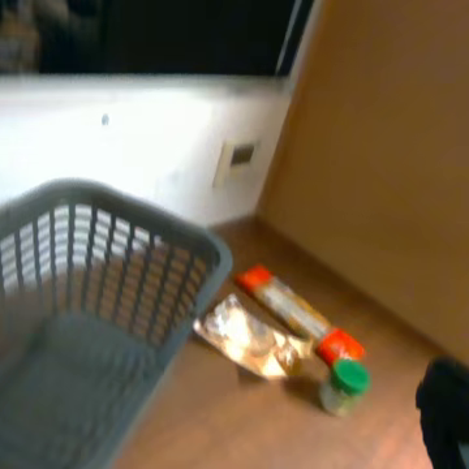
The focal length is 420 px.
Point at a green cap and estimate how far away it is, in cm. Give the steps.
Pixel: (349, 373)
Edges: (331, 377), (369, 377)
Size in the image = 369 − 331 = 38 px
Real size ≈ 6.9 cm
Distance from the camera = focal length × real size / size in the image = 420 × 6.9 / 38 = 76.3 cm
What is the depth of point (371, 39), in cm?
94.0
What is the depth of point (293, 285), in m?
1.045
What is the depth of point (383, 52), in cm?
92.9
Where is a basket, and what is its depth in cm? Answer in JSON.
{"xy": [51, 301], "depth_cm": 75.6}
